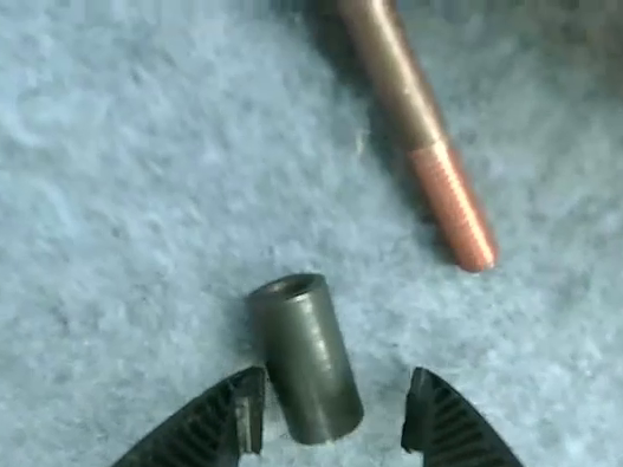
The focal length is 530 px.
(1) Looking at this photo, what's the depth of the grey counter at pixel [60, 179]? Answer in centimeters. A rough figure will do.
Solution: 11 cm
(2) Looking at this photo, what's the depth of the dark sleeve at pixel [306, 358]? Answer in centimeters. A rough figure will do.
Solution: 11 cm
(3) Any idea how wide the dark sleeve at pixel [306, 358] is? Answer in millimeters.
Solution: 17 mm
